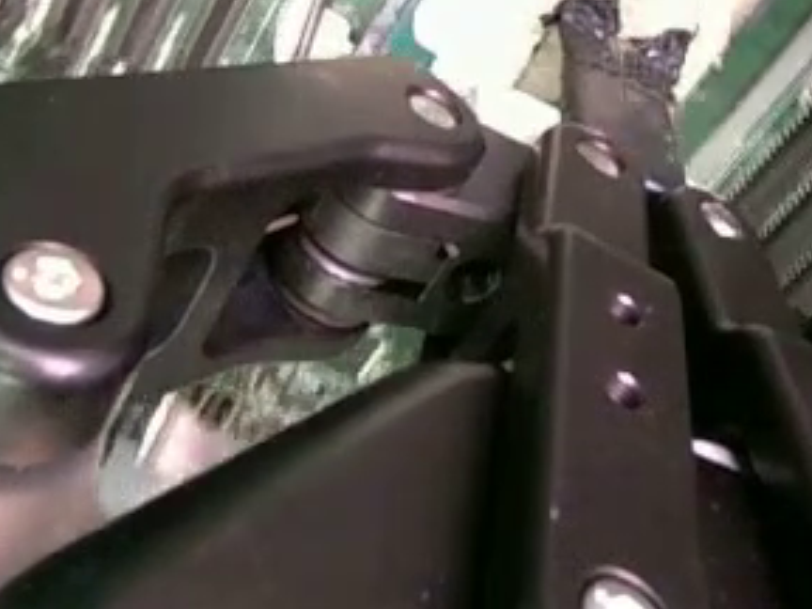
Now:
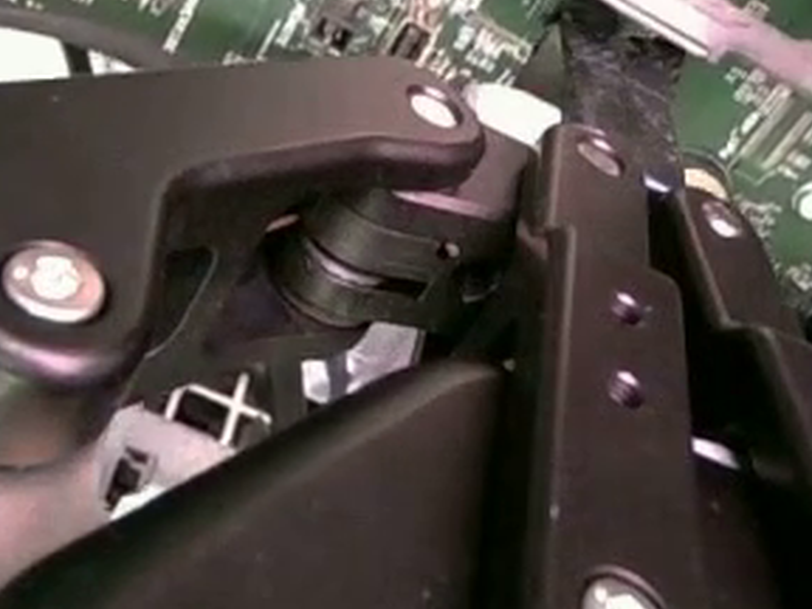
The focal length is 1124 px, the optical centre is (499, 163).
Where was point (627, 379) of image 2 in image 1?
on the gripper
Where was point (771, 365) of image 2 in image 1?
on the gripper
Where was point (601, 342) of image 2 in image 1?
on the gripper
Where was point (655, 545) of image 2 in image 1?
on the gripper
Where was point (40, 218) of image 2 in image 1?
on the gripper
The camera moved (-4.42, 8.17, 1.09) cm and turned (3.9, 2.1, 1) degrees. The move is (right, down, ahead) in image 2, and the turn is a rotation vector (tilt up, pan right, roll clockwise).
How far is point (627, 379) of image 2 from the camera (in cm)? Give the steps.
In image 1: it moves with the camera, so can't triangulate
Depth ≈ 8.5 cm
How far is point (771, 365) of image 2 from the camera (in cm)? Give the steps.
In image 1: it moves with the camera, so can't triangulate
Depth ≈ 9.8 cm
